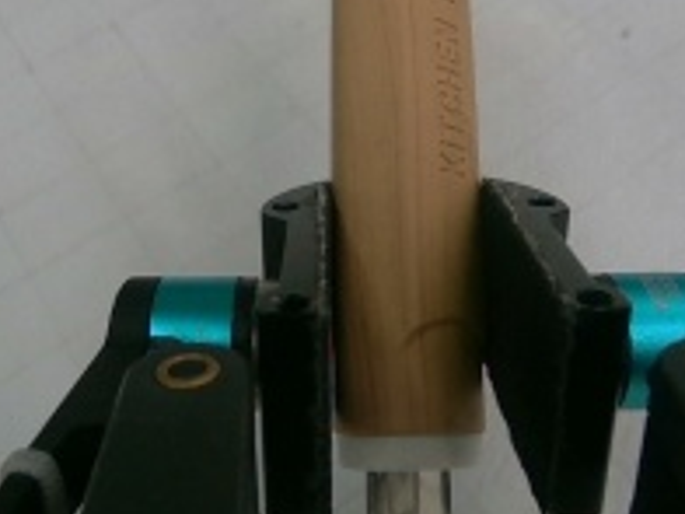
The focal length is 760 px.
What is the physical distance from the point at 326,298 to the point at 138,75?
13.3cm

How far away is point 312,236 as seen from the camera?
0.09 metres

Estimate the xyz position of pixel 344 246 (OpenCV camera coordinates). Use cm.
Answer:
(0.0, -0.1, 9.5)

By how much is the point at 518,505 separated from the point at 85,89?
0.14 metres

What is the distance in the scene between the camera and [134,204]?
170 mm

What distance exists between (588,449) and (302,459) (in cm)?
2.8

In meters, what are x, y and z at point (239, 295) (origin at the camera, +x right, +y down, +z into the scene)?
(-0.011, 0.004, 0.082)

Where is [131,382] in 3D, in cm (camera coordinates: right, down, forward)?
(-1.8, 1.1, 6.5)

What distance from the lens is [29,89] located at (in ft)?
0.62

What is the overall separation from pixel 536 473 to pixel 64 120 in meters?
0.15

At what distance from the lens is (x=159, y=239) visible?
0.17 metres

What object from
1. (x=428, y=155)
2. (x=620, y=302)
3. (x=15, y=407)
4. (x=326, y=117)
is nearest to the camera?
(x=620, y=302)

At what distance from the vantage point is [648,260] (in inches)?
6.07

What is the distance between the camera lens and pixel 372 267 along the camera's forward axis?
0.306ft

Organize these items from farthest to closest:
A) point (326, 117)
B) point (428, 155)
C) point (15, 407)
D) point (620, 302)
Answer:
point (326, 117) > point (15, 407) > point (428, 155) > point (620, 302)

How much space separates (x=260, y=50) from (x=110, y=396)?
13.4 centimetres

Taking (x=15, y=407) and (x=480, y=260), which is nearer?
(x=480, y=260)

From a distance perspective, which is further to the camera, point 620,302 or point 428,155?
point 428,155

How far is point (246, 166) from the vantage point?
0.17 metres

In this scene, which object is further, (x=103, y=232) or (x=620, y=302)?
(x=103, y=232)

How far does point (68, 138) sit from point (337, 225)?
0.11 metres

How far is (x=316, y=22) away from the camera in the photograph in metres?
0.19

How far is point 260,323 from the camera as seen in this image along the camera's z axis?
7.4cm
